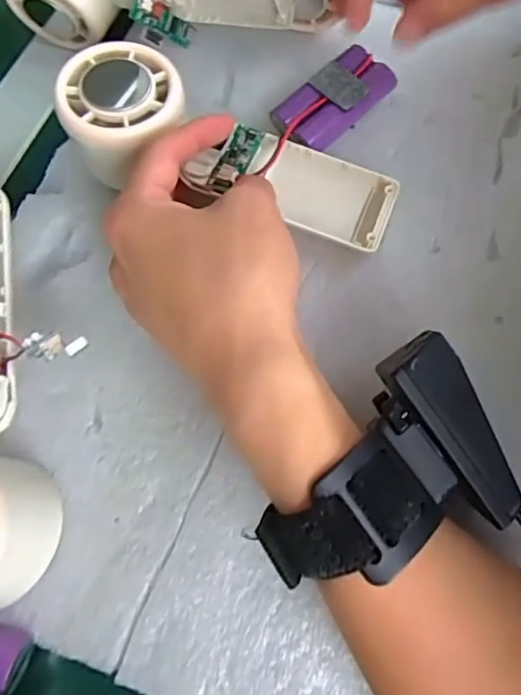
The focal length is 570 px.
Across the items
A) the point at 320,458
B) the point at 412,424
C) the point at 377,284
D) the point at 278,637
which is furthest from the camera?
the point at 377,284

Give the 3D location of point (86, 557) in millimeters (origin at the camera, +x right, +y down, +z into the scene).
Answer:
(-64, 76, 268)

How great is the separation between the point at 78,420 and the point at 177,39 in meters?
0.215

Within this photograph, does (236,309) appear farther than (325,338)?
No

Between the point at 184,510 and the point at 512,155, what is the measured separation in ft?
0.752

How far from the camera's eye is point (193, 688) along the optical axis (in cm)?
25.0

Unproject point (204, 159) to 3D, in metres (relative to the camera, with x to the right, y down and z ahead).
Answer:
(-0.026, -0.093, 0.271)

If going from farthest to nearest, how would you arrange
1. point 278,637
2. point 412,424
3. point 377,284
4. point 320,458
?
point 377,284, point 278,637, point 412,424, point 320,458

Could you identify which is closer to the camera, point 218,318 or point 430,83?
point 218,318

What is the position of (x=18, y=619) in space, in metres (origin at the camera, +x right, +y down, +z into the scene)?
(-0.086, 0.096, 0.268)

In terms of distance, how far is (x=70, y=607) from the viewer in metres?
0.265

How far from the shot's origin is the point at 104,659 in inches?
10.18

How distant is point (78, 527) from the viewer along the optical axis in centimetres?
27.1

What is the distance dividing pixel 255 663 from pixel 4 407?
136 mm

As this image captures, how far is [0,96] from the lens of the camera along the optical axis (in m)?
0.353

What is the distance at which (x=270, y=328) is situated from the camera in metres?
0.197

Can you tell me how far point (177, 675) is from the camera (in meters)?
0.251

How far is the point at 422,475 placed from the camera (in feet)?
0.688

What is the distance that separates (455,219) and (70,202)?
201mm

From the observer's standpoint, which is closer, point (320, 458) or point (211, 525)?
point (320, 458)

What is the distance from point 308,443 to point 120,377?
119 mm

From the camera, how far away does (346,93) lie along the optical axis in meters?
0.279
